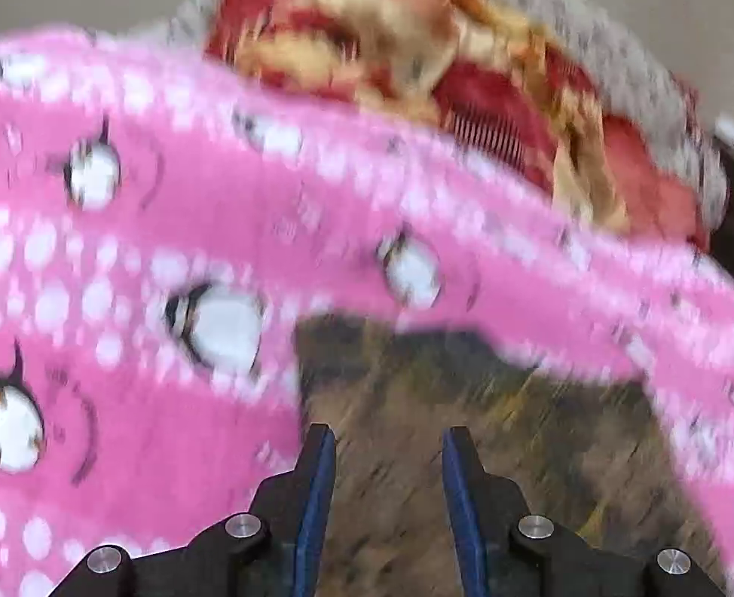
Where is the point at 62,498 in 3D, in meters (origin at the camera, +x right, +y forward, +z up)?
(-0.121, 0.141, -0.076)

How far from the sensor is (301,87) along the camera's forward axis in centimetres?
38.2

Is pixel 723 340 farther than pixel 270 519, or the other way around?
pixel 723 340

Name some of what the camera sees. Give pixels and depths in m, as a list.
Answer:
- pink penguin blanket (18,328): 0.173 m

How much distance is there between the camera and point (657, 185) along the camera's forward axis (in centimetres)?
83.9

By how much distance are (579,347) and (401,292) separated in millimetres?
128

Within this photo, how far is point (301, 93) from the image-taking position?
1.232ft

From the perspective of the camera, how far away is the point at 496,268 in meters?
0.294

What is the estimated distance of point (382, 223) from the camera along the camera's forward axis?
10.98 inches

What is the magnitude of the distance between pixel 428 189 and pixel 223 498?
0.243 metres

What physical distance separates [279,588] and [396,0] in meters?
0.689

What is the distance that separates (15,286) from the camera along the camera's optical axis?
0.595ft

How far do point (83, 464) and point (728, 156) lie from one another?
1.645m

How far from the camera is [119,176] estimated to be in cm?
22.1

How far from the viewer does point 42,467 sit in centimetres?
14.5

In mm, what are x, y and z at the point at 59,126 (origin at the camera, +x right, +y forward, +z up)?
(-182, 218, 105)

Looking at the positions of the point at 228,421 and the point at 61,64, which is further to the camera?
the point at 61,64

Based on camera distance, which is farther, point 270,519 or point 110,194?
point 110,194
